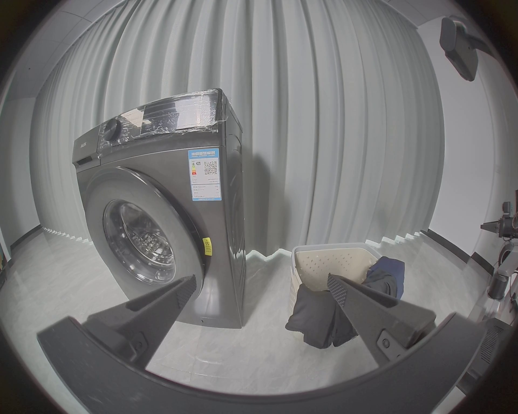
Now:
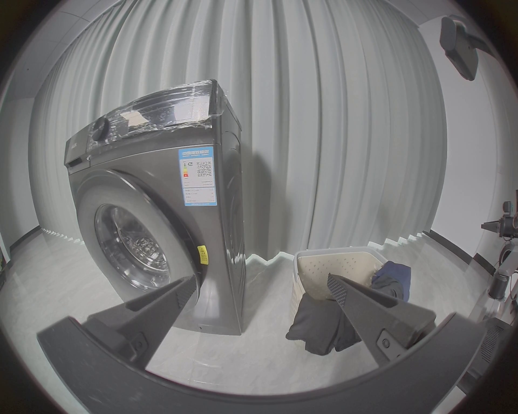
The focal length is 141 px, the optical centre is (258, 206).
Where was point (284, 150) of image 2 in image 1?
[283, 150]
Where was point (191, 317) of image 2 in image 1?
[193, 311]
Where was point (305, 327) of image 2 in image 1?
[303, 317]
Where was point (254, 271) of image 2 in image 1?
[254, 267]
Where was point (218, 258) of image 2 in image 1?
[221, 252]
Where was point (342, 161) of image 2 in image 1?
[338, 161]
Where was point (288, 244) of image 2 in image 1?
[287, 241]
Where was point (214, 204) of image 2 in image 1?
[219, 199]
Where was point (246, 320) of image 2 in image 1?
[246, 314]
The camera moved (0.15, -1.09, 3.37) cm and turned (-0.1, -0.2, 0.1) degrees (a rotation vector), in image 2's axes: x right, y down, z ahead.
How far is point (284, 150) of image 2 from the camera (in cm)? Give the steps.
In image 1: (283, 150)
Lens distortion: small
Without the rotation = (283, 150) rotated by (0.1, 0.2, -0.1) degrees = (283, 150)
Parallax in x = 283 - 284 = -1 px, too small to triangulate
Depth by eye ~ 76.8 cm
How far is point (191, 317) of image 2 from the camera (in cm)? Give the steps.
In image 1: (193, 311)
Lens distortion: too large to triangulate
Depth by eye ~ 40.8 cm
